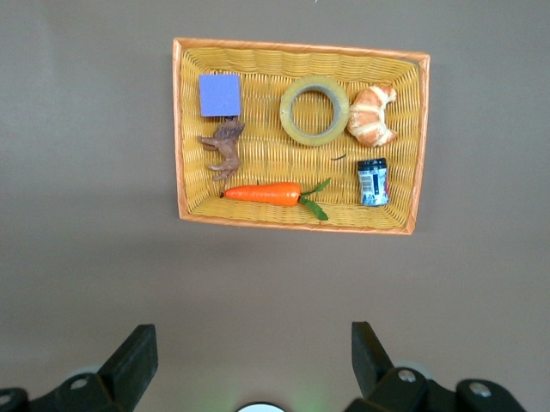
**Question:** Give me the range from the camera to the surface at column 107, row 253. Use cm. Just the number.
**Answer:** 62.2

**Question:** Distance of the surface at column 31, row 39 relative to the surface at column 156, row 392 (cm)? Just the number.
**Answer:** 69.4

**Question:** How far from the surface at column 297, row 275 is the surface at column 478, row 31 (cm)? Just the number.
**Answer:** 52.2

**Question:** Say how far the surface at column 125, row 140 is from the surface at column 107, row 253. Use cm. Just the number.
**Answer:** 21.5

